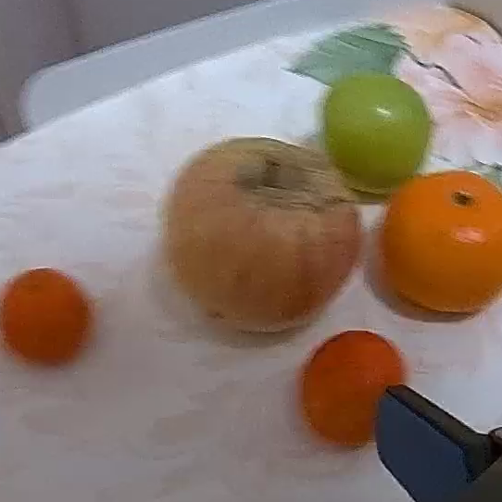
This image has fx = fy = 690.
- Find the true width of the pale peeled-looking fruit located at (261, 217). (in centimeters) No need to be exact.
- 7 cm wide.
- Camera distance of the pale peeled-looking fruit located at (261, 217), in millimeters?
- I'd estimate 221 mm.
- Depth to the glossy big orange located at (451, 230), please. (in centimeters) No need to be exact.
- I'd estimate 24 cm.
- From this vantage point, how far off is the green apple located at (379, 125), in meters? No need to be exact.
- 0.27 m.
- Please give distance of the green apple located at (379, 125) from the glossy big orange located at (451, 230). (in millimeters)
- approx 60 mm
